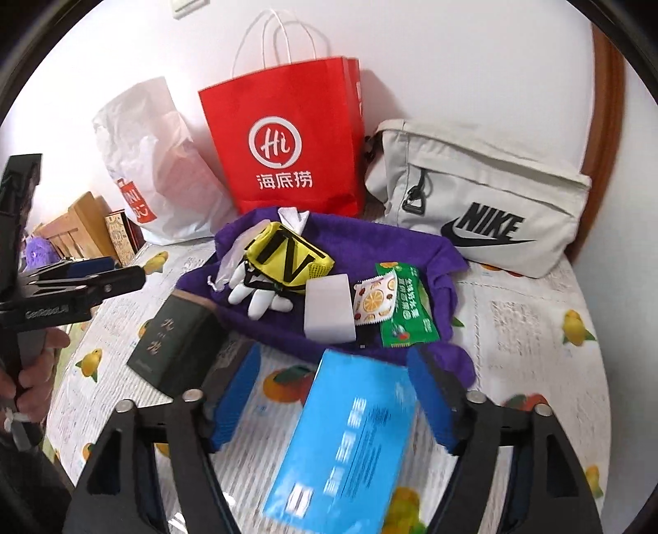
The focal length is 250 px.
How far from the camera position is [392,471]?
0.14 meters

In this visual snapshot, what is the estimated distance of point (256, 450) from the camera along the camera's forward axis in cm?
20.2

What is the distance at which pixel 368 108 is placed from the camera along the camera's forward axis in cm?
36.5

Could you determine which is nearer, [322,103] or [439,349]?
[439,349]

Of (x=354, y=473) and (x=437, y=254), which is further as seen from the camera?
(x=437, y=254)

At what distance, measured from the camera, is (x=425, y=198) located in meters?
0.31

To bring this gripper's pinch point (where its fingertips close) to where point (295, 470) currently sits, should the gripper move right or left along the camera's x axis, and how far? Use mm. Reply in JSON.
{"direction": "left", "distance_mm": 29}

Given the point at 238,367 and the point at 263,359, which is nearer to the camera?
the point at 238,367

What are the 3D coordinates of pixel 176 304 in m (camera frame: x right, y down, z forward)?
(-0.188, 0.030, 0.258)

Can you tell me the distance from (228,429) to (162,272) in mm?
438

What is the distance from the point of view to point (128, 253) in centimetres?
69.0

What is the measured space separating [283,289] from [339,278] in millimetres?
80

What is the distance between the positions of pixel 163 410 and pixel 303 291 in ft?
0.84

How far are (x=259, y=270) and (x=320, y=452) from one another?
0.730 ft

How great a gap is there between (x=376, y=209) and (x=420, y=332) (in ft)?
0.93

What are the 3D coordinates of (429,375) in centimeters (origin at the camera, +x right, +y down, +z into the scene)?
(3.7, 3.7, 8.8)

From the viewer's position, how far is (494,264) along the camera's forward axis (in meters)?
0.32

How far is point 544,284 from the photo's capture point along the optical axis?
299 millimetres

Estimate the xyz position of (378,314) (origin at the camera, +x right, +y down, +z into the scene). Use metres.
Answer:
(0.046, 0.036, 0.263)

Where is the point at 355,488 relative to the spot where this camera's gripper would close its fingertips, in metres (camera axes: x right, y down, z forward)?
(0.013, 0.110, 0.003)

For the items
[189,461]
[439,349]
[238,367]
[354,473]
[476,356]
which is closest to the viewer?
[189,461]

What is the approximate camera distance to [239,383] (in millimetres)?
86

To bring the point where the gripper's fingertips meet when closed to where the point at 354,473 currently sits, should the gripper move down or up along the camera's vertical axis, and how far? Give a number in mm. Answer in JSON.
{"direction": "down", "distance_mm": 101}

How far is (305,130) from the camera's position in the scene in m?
0.31

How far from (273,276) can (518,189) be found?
13.52 inches

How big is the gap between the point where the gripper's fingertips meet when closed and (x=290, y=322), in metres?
0.18

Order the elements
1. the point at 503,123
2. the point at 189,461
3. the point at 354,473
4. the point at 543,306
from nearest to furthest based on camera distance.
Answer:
1. the point at 189,461
2. the point at 354,473
3. the point at 543,306
4. the point at 503,123
